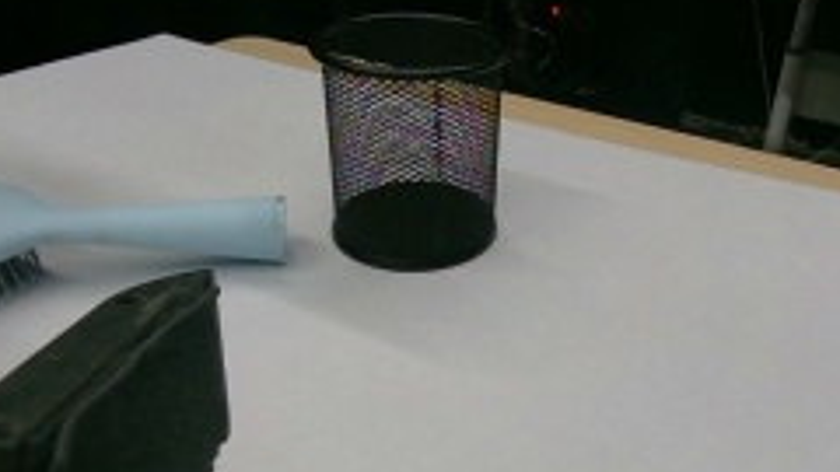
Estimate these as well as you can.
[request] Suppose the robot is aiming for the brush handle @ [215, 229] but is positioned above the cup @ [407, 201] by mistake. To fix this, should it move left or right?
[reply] left
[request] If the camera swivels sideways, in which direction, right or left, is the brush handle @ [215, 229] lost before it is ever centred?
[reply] right
